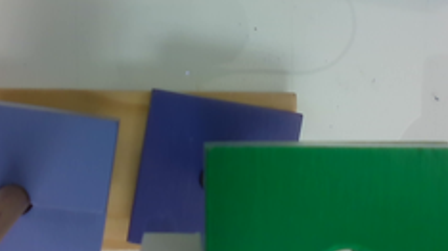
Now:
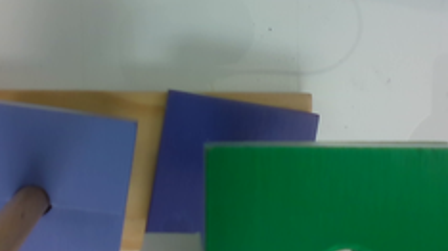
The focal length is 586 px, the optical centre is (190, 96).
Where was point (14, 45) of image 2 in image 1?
out of view
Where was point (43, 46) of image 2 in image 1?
[27, 45]
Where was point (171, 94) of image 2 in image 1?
[155, 93]
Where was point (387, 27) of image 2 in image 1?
[372, 28]
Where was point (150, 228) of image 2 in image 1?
[134, 228]
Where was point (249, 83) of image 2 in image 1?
[235, 82]
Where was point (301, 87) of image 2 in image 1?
[288, 87]
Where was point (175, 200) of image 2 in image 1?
[158, 199]
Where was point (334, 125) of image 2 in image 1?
[318, 125]
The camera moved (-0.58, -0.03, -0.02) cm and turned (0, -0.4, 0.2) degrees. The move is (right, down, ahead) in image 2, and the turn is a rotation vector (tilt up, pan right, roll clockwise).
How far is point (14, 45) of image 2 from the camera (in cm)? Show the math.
Same point in image 1: out of view, so can't triangulate
Depth ~ 32.7 cm
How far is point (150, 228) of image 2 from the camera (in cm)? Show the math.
Same point in image 1: (134, 228)
Lens distortion: small
With the camera's turn undone = (134, 228) rotated by (0, 0.4, -0.2) degrees = (139, 228)
Parallax in x = 139 - 150 = -11 px
Pixels from centre = 139 - 190 = -51 px
Depth = (focal length * move right - pixels from centre * move ahead) / parallax = (586 * (-0.58) - (-51) * (-0.02)) / (-11) = (-339.88 - 1.02) / (-11) = -340.9 / (-11) = 31.0 cm
